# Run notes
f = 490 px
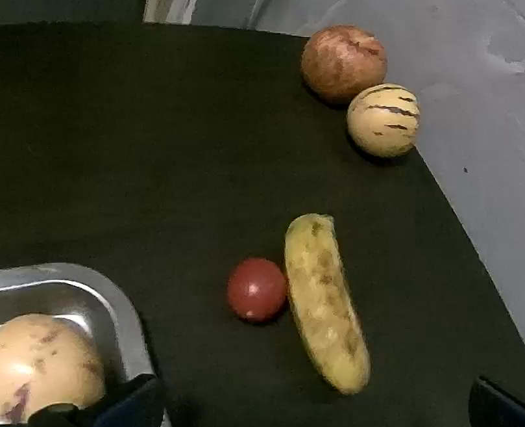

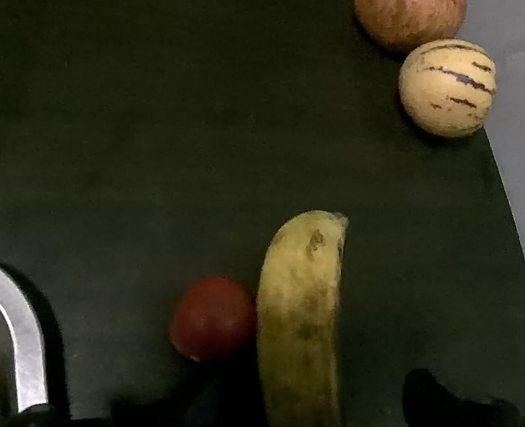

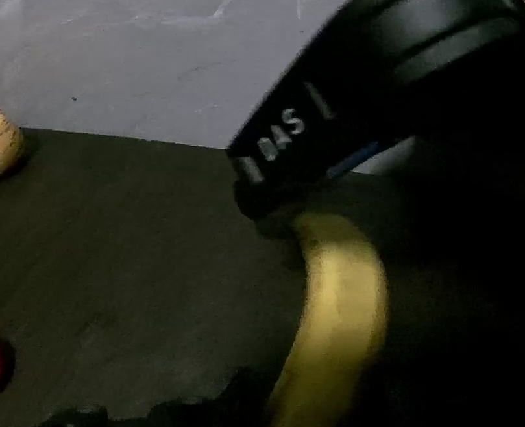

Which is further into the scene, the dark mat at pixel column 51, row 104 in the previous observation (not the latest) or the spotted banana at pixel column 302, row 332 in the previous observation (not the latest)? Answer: The dark mat, by depth.
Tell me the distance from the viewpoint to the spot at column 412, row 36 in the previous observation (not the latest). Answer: 24.6 cm.
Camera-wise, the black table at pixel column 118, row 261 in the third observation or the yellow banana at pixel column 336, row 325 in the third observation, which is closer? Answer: The closer one is the yellow banana.
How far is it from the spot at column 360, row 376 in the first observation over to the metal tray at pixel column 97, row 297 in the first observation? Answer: Just about 12.5 cm.
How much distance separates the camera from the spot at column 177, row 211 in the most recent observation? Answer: It's about 25.6 cm away.
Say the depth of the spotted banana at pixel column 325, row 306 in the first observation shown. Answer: Depth: 21.7 cm.
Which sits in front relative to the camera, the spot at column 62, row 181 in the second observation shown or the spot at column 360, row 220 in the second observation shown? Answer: Pretty sure it's the spot at column 62, row 181 in the second observation shown.
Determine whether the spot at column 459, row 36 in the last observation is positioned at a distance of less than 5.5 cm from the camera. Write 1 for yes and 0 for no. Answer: 0
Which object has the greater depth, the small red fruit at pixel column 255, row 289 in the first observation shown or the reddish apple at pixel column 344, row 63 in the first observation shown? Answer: The reddish apple is more distant.
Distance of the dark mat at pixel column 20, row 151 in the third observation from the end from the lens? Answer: The camera is 26.1 cm from the dark mat at pixel column 20, row 151 in the third observation from the end.
